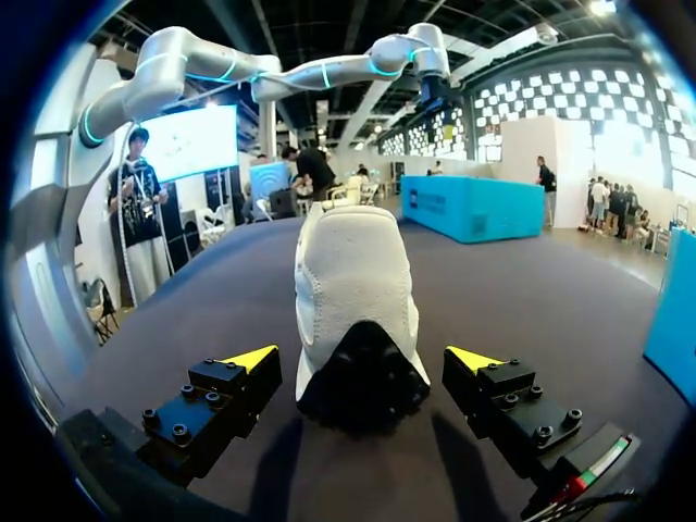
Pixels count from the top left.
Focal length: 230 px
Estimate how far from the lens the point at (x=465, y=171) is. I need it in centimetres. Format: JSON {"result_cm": 567.1}
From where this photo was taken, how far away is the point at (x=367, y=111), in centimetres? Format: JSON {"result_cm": 638.3}
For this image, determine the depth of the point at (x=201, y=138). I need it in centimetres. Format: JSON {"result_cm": 140.0}
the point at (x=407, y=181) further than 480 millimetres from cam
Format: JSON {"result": true}
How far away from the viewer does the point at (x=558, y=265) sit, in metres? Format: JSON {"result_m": 0.314}
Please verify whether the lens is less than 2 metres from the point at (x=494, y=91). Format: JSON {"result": false}
